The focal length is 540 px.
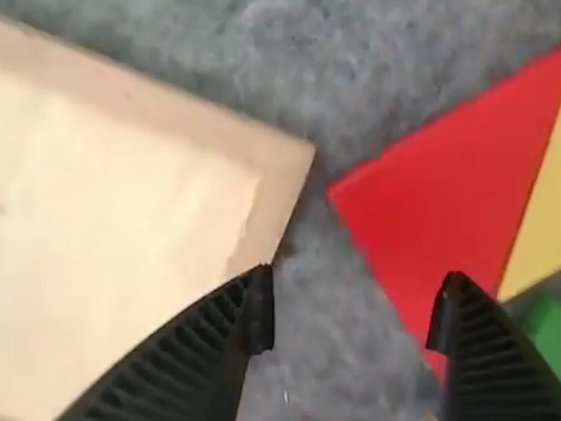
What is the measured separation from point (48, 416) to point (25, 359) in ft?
0.063

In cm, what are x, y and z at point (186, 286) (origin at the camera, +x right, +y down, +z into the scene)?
(-2.7, 2.2, 15.8)

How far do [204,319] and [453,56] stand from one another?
94mm

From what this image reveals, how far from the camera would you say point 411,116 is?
5.81 inches

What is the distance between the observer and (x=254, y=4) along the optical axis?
14.3 centimetres

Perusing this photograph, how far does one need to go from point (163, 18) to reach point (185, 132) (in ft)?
0.100

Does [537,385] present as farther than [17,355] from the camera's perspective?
No

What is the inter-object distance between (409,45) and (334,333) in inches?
3.34

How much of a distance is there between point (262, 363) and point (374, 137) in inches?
2.95

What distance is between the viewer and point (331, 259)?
0.158m

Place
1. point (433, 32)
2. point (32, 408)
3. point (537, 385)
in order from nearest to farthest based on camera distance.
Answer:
1. point (537, 385)
2. point (433, 32)
3. point (32, 408)

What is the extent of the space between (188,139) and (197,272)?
38mm

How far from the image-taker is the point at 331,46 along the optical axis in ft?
0.474

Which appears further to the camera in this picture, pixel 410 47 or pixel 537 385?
pixel 410 47

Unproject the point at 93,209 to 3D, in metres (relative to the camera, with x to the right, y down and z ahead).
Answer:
(-0.051, 0.000, 0.154)

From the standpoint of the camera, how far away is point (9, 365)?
0.546 ft

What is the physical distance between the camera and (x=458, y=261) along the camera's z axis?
15.1 cm

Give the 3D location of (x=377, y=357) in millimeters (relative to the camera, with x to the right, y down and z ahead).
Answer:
(29, 44, 162)

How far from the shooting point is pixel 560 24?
0.459 feet

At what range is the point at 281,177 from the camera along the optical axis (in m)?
0.148

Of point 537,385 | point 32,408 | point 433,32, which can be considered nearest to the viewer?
point 537,385

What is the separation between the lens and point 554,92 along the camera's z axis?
0.138m
